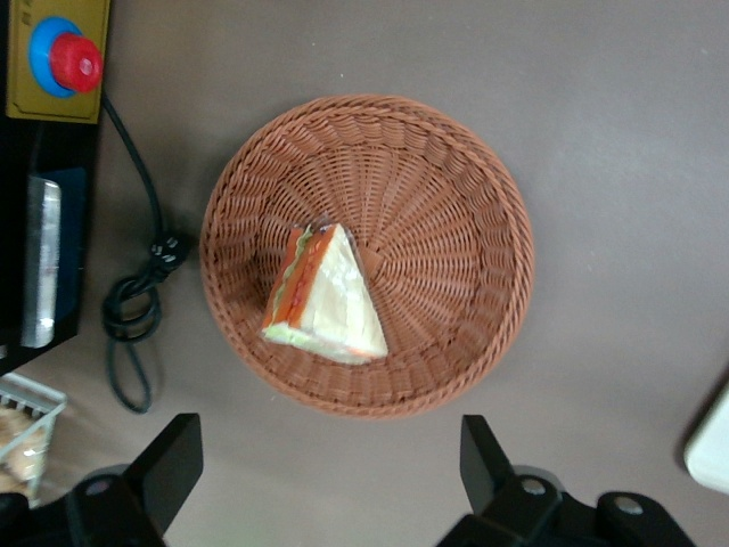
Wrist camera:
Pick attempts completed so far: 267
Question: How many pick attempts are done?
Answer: 267 pick attempts

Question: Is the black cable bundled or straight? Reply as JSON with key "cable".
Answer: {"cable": "bundled"}

Question: How far back from the lens is point (24, 492)? Roughly is fine.
Answer: Approximately 539 mm.

Question: Point (614, 458) and the sandwich at (324, 299): distance? Roughly is fine.
Answer: Approximately 375 mm.

Question: In terms of depth, which comes first from the camera: the sandwich at (324, 299) or the basket at (478, 227)?
Answer: The sandwich.

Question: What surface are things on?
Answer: They are on a smooth, plain grey surface.

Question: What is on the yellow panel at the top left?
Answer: It is a red push button with a blue ring around it.

Question: If I drew a straight line from point (74, 241) to the basket at (478, 227), how long would it be? Roughly is fine.
Answer: Approximately 384 mm.

